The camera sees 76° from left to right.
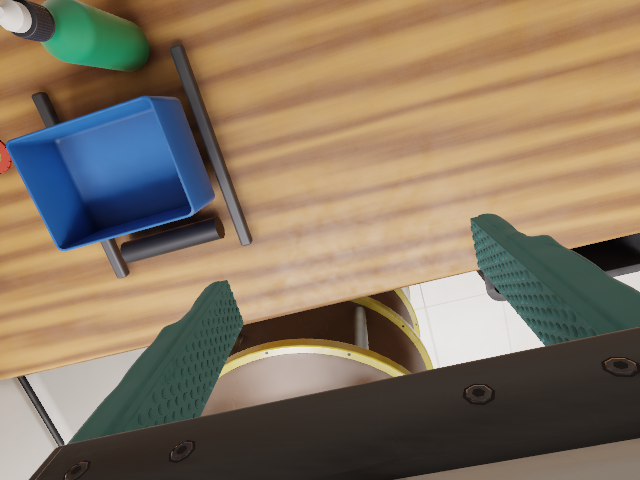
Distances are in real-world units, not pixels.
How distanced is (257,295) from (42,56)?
0.472 meters

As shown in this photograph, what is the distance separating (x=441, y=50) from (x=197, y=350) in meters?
0.542

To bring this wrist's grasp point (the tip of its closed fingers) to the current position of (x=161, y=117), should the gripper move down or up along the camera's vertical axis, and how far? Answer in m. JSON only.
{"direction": "up", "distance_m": 0.161}

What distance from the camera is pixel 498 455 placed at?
0.175 ft

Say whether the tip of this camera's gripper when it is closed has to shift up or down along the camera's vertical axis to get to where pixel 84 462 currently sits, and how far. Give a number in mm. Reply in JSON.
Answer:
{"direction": "down", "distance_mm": 25}

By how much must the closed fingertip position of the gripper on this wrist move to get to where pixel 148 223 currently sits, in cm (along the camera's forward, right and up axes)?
(35.0, -23.9, 3.7)

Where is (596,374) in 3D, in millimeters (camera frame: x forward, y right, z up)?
(60, 41, -20)

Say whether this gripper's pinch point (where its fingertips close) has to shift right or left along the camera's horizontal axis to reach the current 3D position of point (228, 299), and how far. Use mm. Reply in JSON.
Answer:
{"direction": "left", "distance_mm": 55}

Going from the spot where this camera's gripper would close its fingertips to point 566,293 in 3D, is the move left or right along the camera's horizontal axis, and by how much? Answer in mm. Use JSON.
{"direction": "right", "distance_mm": 48}

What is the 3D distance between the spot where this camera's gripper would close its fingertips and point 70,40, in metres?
0.434

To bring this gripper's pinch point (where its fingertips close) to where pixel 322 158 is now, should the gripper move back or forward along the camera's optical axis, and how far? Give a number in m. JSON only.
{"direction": "forward", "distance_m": 0.420}

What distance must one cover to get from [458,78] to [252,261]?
1.343 feet

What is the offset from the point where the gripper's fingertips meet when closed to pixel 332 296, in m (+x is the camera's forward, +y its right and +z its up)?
(0.490, 0.007, -0.079)

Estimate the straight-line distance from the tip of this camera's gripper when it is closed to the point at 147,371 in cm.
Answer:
9.3

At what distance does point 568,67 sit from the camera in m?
0.546

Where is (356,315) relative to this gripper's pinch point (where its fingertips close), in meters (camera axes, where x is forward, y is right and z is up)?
(0.711, 0.067, -0.151)

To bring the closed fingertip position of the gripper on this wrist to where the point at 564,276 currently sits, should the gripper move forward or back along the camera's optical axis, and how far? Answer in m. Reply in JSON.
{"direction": "back", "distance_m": 0.077}

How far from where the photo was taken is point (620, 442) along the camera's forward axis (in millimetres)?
50

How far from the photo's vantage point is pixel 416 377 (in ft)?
0.232

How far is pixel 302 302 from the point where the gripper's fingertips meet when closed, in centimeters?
50.7
